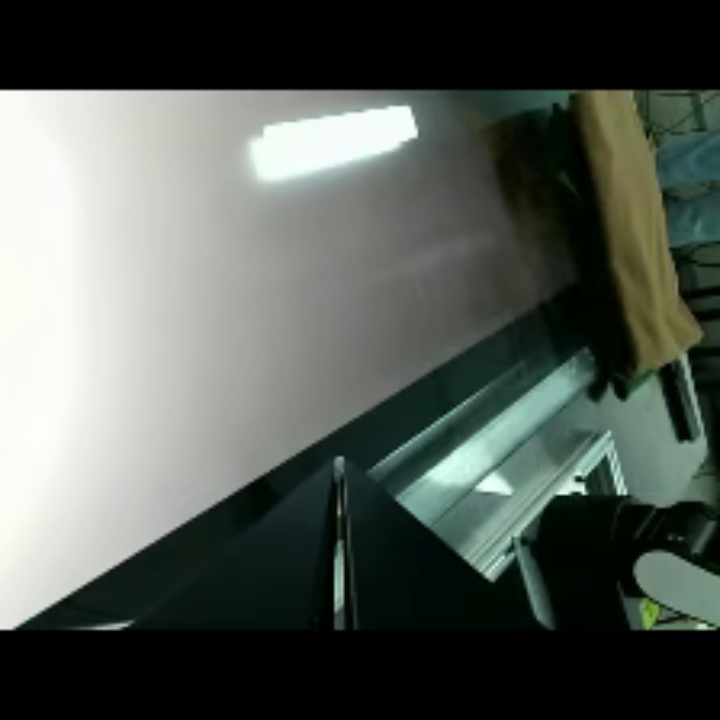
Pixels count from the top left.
Query: What's the camera's distance to the surface at <310, 390> in mm?
Result: The depth of the surface at <310, 390> is 548 mm.
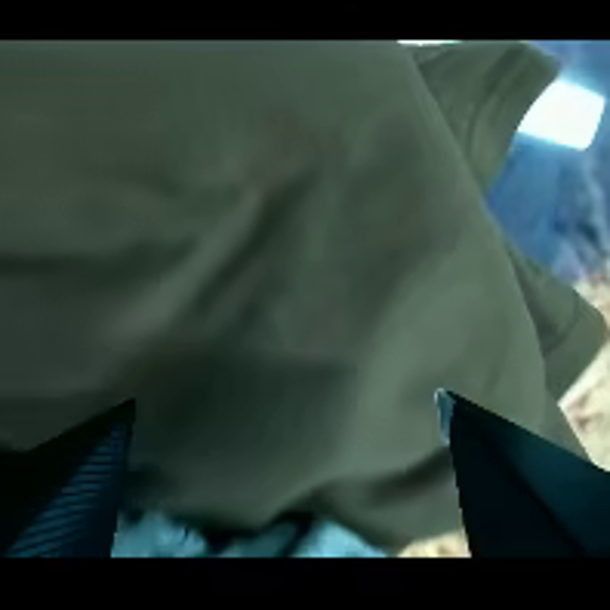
Query: What's the camera's distance to the surface at <608, 115> in mm?
Result: The depth of the surface at <608, 115> is 286 mm.
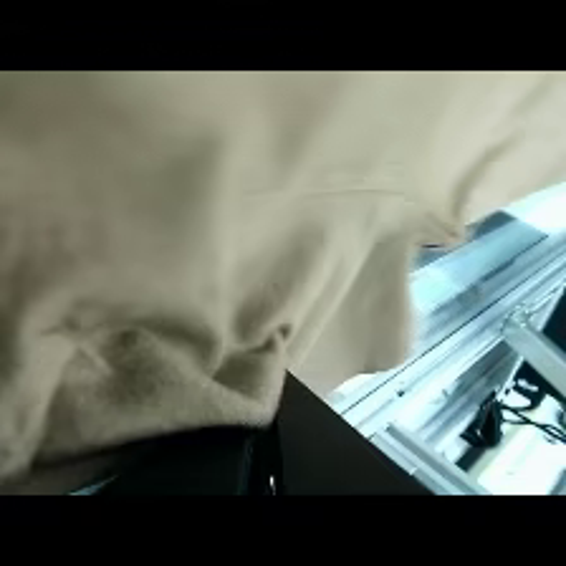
Query: What's the camera's distance to the surface at <461, 307> in mm?
Result: The depth of the surface at <461, 307> is 429 mm.
